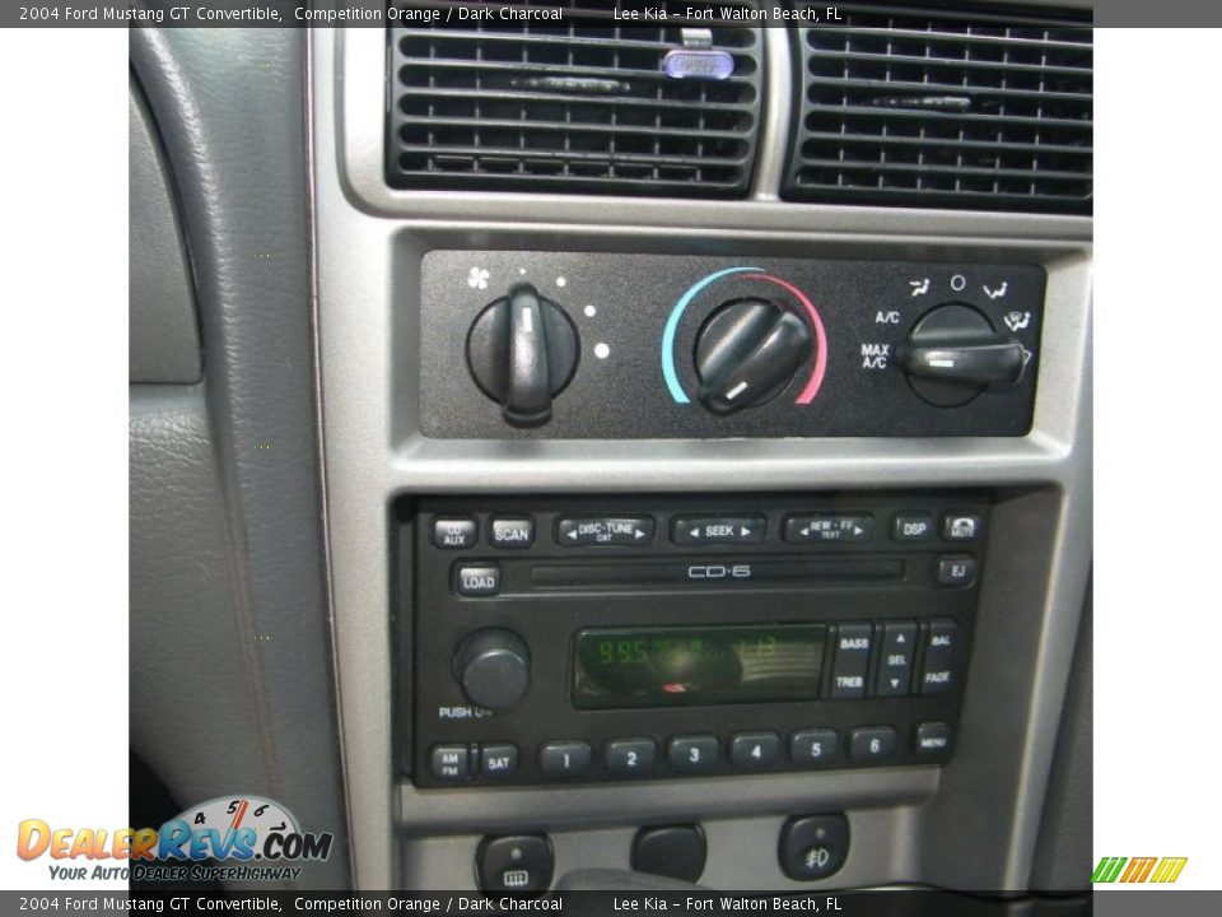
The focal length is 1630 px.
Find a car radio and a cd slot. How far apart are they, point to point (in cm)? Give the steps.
Car radio: pixel (685, 634), depth ≈ 54.9 cm
Cd slot: pixel (712, 573), depth ≈ 54.5 cm
Offset in the image plane ≈ 2.3 cm
Depth offset = 54.9 − 54.5 = 0.4 cm
Distance = √(offset in the image plane² + depth offset²) = √(2.3² + 0.4²) = 2.3 cm
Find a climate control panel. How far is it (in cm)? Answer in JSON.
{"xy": [726, 348], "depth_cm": 51.6}
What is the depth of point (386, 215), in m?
0.49
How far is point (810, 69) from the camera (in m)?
0.49
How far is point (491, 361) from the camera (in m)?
0.51
